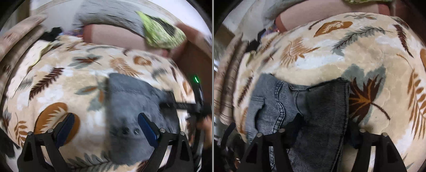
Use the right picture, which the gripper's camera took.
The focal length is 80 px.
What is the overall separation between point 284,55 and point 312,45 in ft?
0.357

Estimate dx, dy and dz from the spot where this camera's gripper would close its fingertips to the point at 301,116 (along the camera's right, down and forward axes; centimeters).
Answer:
(-2.7, -0.6, -3.0)

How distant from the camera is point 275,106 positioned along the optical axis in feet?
0.379

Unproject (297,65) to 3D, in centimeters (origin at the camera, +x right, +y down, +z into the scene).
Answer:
(-6.2, -7.0, 19.5)

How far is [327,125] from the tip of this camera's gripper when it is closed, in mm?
36

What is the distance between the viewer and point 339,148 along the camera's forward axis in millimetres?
83

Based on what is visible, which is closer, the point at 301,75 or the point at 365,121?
the point at 365,121

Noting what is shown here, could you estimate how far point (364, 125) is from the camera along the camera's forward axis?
0.329 ft

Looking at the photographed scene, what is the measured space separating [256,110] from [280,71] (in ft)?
0.458

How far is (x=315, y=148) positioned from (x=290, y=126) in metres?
0.046

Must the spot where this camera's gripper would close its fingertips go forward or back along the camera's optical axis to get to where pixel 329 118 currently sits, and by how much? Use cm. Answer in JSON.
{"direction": "back", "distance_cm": 3.6}

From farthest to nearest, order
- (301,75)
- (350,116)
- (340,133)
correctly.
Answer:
(301,75)
(350,116)
(340,133)

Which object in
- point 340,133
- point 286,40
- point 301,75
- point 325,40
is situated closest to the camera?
point 340,133

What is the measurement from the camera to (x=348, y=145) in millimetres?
97

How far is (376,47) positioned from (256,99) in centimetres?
27.7

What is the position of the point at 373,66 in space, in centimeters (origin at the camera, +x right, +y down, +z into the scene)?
(9.8, -4.9, 12.2)

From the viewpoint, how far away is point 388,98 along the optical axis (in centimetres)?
9.3

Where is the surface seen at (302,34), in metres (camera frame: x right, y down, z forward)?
(-0.078, -0.245, 0.270)

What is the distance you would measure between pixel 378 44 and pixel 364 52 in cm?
3.9

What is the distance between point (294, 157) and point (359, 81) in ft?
0.529

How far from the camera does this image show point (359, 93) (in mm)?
121

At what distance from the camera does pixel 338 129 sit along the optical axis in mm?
89

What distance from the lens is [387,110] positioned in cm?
9.0

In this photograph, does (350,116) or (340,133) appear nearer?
(340,133)

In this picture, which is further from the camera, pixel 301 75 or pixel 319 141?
pixel 301 75

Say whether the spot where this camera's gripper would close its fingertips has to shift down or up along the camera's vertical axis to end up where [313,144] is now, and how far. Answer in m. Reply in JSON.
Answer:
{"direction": "down", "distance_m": 0.031}

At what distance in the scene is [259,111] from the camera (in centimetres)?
11.7
